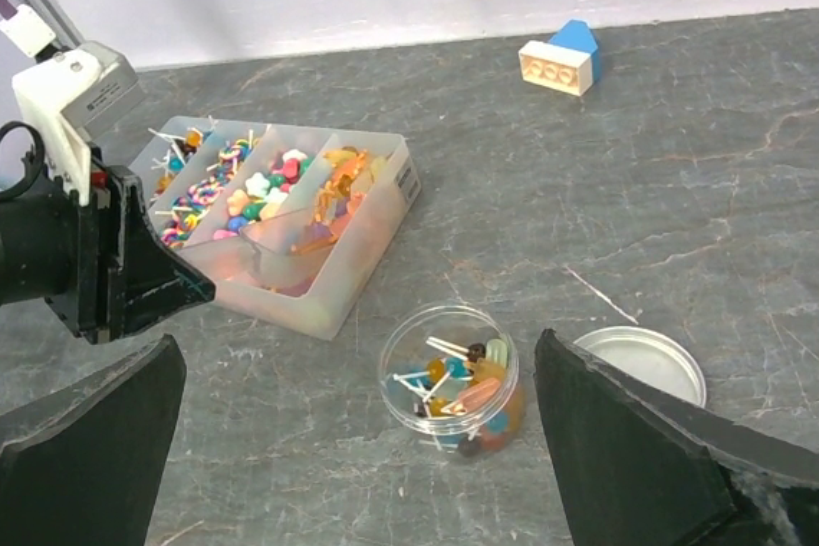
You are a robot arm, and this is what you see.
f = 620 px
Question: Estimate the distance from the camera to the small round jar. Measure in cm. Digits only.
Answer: 37.5

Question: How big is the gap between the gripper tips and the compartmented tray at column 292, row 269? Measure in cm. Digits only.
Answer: 35.3

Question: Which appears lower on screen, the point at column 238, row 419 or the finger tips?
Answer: the point at column 238, row 419

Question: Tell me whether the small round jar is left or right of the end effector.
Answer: right

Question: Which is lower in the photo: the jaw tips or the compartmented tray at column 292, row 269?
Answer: the jaw tips

